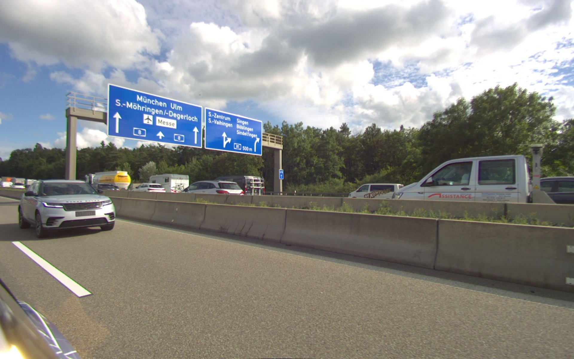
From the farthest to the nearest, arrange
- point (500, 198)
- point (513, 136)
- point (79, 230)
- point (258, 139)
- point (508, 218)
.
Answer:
point (258, 139) > point (513, 136) > point (79, 230) > point (500, 198) > point (508, 218)

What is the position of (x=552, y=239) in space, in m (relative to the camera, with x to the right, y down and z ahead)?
(3.82, 0.84, 4.23)

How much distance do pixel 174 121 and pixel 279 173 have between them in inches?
640

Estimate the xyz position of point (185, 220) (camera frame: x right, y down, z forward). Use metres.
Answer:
(-3.34, 1.41, 10.31)

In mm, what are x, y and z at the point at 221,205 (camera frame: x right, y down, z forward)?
(-2205, 944, 10734)

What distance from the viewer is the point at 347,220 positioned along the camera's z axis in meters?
6.34

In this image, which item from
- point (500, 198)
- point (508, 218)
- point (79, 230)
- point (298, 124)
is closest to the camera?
point (508, 218)

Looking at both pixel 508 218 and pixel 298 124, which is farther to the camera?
pixel 298 124

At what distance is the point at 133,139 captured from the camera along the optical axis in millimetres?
26099

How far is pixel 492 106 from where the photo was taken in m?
29.8

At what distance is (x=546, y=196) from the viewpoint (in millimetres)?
6176

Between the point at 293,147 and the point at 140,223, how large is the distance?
3833 cm

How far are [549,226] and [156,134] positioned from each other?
2845 cm

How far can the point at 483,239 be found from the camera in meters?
4.72

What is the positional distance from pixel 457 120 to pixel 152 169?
6399 centimetres

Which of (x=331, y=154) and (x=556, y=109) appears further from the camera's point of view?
(x=331, y=154)

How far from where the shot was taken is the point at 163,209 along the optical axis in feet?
38.0

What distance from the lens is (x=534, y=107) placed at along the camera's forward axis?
93.0 feet

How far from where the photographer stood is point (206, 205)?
974cm

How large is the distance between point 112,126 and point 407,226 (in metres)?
25.9

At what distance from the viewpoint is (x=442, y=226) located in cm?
510

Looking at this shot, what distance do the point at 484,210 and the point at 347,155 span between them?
62.5 meters

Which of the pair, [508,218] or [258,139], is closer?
[508,218]
